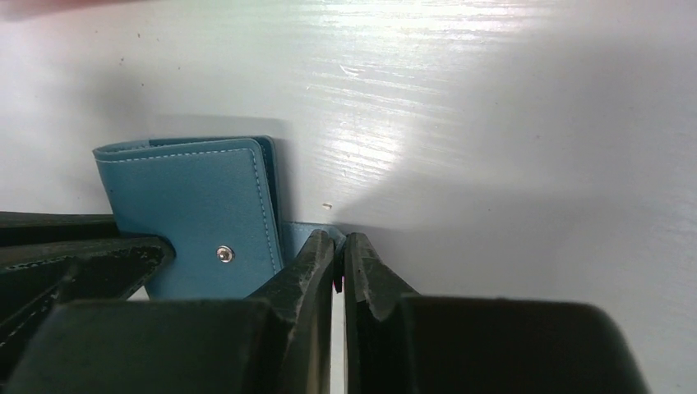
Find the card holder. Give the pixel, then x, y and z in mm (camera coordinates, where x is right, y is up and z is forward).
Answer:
[193, 209], at (-67, -6, 156)

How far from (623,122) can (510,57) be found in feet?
0.129

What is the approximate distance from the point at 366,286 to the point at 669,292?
11.0 cm

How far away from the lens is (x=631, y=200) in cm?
11.4

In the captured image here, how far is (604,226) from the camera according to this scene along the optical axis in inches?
4.70

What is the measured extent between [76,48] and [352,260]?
0.187 m

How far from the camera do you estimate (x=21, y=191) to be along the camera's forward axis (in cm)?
24.8

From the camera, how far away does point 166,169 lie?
0.488 feet

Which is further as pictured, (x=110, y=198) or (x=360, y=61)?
(x=110, y=198)

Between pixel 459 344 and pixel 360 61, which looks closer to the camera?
pixel 459 344

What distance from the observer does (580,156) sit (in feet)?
0.378

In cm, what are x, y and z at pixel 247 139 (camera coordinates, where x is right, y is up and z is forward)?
(-3.9, 2.2, 14.2)

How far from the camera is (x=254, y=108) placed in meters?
0.156

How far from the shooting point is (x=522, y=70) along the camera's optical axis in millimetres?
113

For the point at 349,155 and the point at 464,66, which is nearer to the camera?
the point at 464,66

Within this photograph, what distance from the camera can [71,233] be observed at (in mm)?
157

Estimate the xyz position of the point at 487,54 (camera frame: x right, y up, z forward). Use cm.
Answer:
(4.7, 4.6, 11.6)

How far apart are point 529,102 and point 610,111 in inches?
0.90
